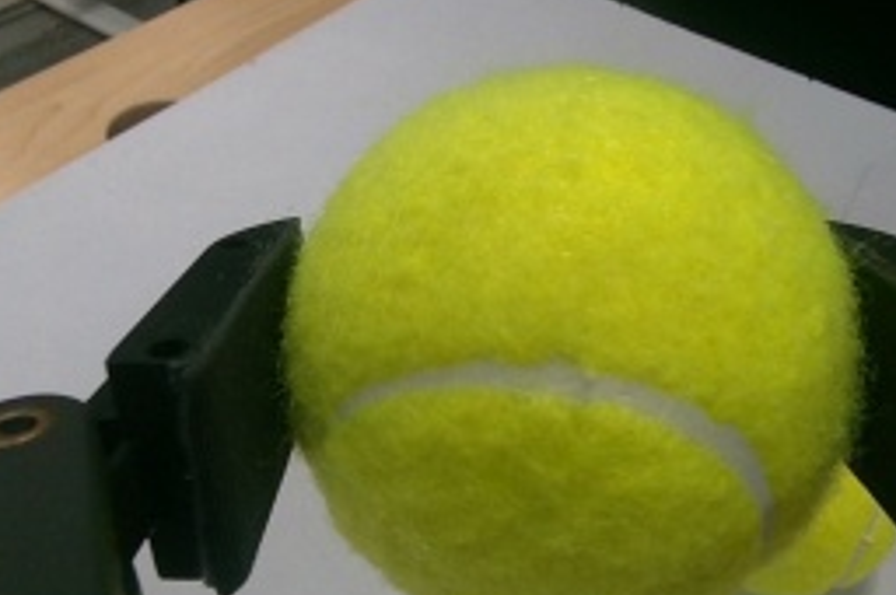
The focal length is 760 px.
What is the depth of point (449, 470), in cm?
7.6
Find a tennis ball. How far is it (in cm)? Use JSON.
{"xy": [572, 313], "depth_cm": 7.2}
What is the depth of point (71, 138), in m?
0.380
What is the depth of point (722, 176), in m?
0.080
